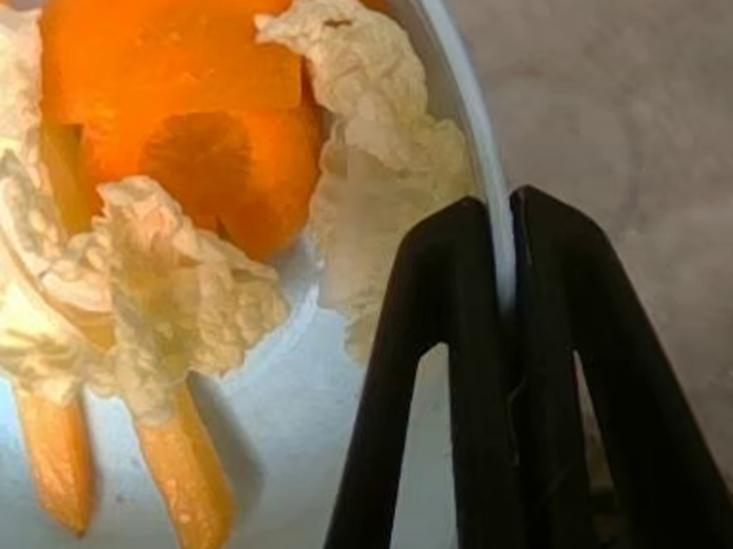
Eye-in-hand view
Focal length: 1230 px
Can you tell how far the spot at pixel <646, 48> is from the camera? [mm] 708
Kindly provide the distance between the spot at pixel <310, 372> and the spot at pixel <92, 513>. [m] 0.040
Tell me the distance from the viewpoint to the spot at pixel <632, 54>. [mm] 709
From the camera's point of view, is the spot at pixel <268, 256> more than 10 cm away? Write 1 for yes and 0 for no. 1
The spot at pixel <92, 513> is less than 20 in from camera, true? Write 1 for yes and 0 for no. 1
